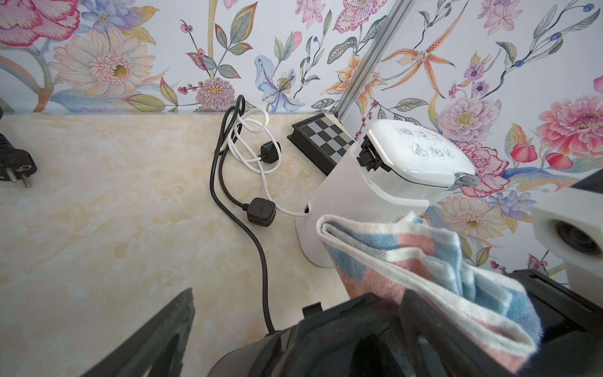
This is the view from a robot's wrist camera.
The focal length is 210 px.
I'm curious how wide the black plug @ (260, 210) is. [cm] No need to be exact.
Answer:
Around 5 cm.
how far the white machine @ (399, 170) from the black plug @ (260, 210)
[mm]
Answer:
Around 216 mm.
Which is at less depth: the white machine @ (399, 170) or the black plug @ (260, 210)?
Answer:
The white machine.
